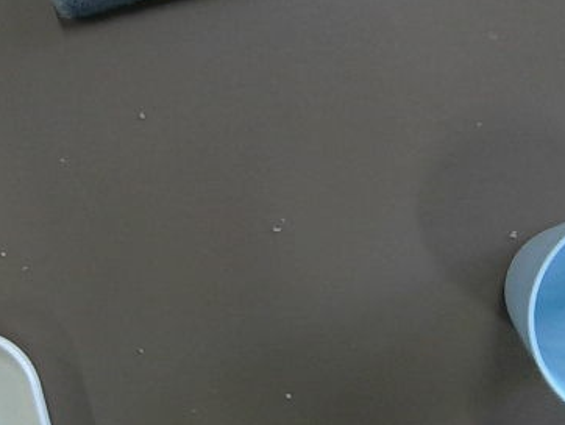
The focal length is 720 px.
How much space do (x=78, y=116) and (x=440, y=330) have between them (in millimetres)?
198

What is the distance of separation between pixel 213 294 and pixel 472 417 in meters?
0.130

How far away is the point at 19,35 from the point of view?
1.140 feet

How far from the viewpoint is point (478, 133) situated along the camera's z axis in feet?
1.087

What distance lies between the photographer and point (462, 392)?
1.089 ft

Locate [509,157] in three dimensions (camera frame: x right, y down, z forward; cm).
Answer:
(10.2, -2.5, 33.1)

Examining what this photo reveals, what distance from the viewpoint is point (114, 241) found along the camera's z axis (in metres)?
0.344

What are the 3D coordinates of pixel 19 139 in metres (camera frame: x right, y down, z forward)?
(-0.129, -0.036, 0.348)

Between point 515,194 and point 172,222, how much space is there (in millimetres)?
158

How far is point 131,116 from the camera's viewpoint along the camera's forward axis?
34.4cm

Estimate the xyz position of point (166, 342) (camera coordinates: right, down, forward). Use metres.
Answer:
(-0.056, 0.062, 0.343)

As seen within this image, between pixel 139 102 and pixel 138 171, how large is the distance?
3.3cm

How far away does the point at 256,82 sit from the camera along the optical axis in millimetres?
339

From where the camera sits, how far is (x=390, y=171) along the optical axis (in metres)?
0.334

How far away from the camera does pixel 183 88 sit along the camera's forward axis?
0.342 meters

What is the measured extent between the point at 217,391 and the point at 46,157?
140mm

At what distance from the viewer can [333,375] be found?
33.6 cm

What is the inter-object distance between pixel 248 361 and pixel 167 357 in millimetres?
39
